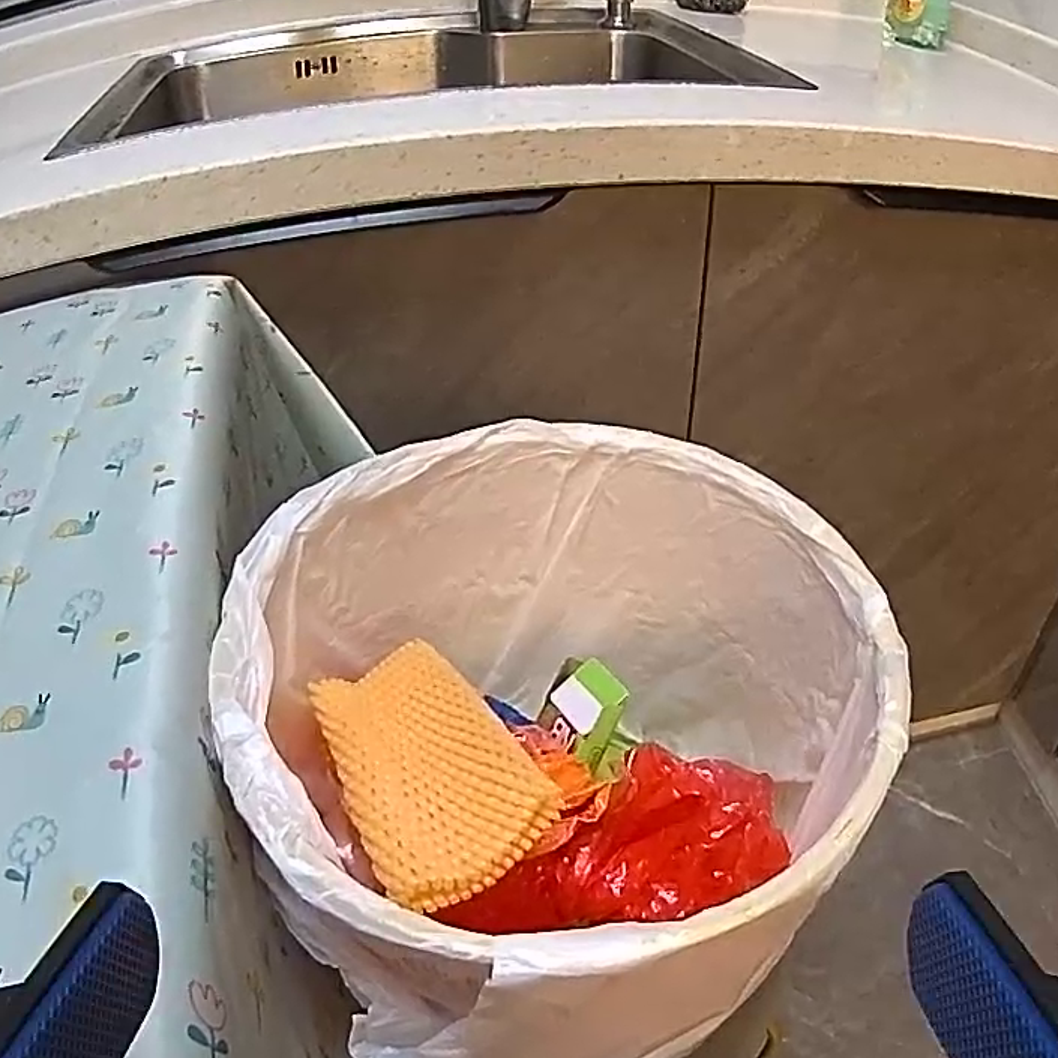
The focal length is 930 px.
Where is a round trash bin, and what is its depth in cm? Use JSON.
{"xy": [524, 550], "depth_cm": 43.8}
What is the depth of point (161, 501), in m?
0.343
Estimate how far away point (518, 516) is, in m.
0.426
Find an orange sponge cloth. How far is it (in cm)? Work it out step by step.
Position in the image: (449, 800)
Edges: (346, 811), (509, 733)
Size in the image = √((509 - 346)² + (811 - 733)²) = 181 px
True size ≈ 6.2 cm
Depth = focal length × true size / size in the image = 930 × 6.2 / 181 = 31.9 cm
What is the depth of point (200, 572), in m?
0.325
